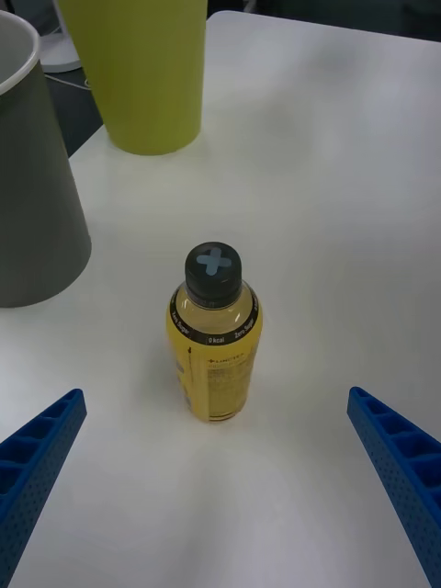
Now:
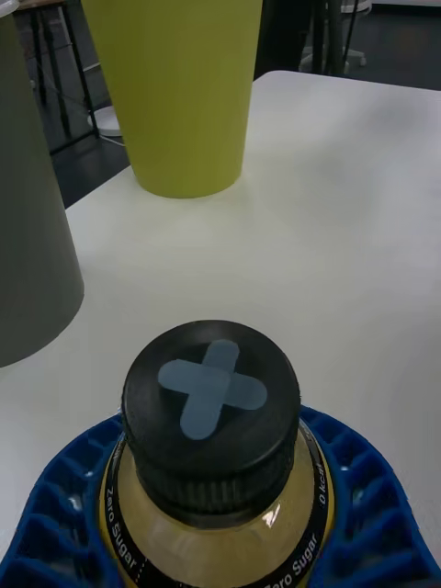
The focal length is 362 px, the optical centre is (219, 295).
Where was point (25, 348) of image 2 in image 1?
[59, 287]
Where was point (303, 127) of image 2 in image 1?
[251, 76]
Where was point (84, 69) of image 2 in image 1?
out of view
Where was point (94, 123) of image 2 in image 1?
hidden
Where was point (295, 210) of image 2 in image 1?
[248, 160]
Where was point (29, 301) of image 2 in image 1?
[61, 252]
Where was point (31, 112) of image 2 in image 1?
[51, 114]
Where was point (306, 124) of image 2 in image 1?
[254, 73]
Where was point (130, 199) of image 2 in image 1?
[110, 159]
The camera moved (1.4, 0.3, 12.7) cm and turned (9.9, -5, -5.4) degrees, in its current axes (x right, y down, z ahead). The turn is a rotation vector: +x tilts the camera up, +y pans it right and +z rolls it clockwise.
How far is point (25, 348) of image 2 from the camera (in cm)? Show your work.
Match in image 1: (59, 287)
Lens distortion: small
Corrected for the turn = (59, 287) rotated by (-9.9, 5, 5.4) degrees = (93, 336)
Disparity in x = 93 - 25 = 68 px
Pixels from centre = 93 - 219 = -126 px
Depth = (focal length × move right - pixels from centre × move ahead) / disparity = (362 × 1.4 - (-126) × 12.7) / 68 = (506.8 - (-1600.2)) / 68 = 2107 / 68 = 31.0 cm
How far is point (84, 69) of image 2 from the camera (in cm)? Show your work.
Match in image 1: out of view, so can't triangulate
Depth ≈ 300.4 cm
